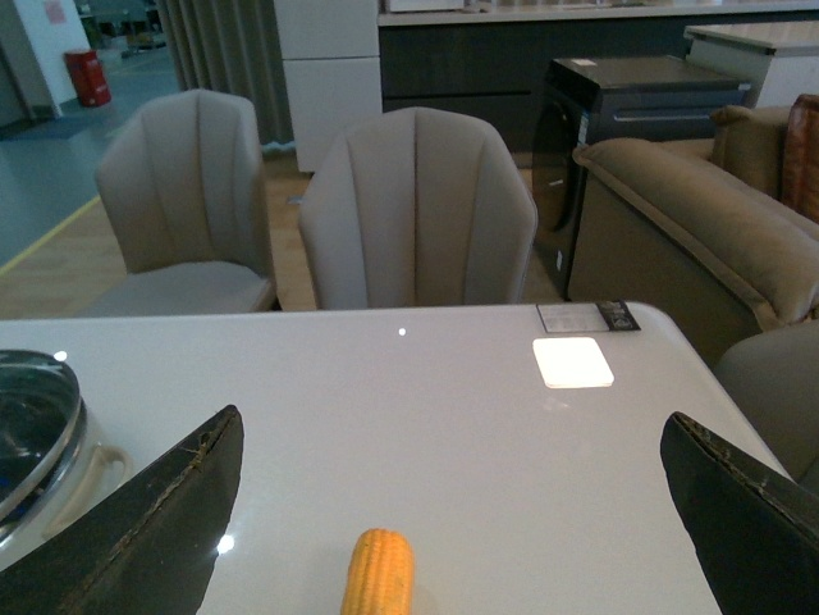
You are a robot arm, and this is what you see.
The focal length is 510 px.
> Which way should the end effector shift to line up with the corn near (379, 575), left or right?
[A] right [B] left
[B]
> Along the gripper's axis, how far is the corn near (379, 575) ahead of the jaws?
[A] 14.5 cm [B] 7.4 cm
[A]
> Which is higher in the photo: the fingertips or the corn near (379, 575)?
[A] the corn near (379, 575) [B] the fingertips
[B]
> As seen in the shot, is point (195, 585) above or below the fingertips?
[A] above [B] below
[B]
